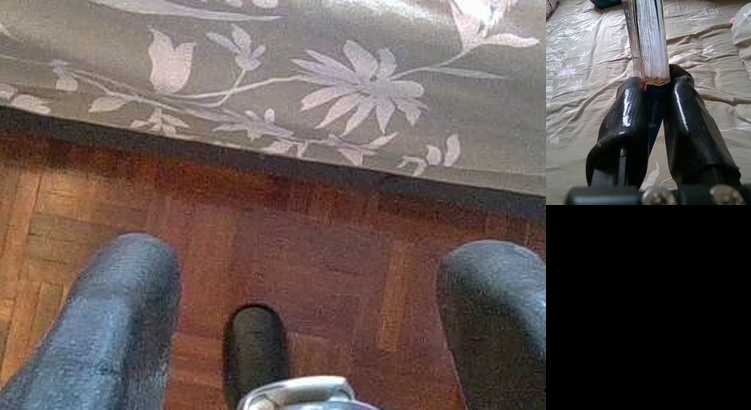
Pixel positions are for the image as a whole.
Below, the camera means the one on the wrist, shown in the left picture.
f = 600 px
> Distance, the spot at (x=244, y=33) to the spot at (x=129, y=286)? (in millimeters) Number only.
259
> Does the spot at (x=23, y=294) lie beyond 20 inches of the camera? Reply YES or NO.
YES
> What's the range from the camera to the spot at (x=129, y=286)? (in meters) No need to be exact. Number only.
0.08
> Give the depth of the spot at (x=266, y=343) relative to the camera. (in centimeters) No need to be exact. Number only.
61
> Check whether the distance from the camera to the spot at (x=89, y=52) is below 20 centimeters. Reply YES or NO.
NO
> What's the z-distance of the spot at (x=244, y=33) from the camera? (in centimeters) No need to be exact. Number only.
32
